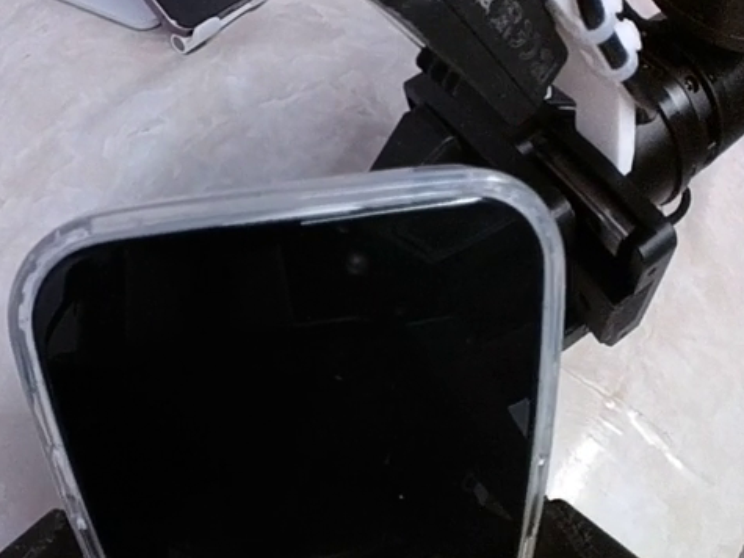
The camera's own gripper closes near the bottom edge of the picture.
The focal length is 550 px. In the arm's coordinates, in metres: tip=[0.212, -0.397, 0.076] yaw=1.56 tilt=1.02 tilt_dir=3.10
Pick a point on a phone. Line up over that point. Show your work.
Phone: pixel (295, 395)
Where the gripper would land: (305, 541)
Error right in the image ≈ -0.002 m
Error up in the image ≈ 0.018 m
Image right, in the arm's axes = (cos(yaw), sin(yaw)) = (cos(1.56), sin(1.56)) = (0.011, 1.000)
Image up, in the arm's axes = (-sin(yaw), cos(yaw)) = (-1.000, 0.011)
Move = error right × image right + error up × image up = -0.002 × (0.011, 1.000) + 0.018 × (-1.000, 0.011) = (-0.018, -0.002) m
Goal = tip + move = (0.212, -0.397) + (-0.018, -0.002) = (0.194, -0.399) m
Distance to move = √((-0.018)² + (-0.002)²) = 0.018 m
Lined up before the move (within 0.02 m)? 0.018 < 0.02, so yes
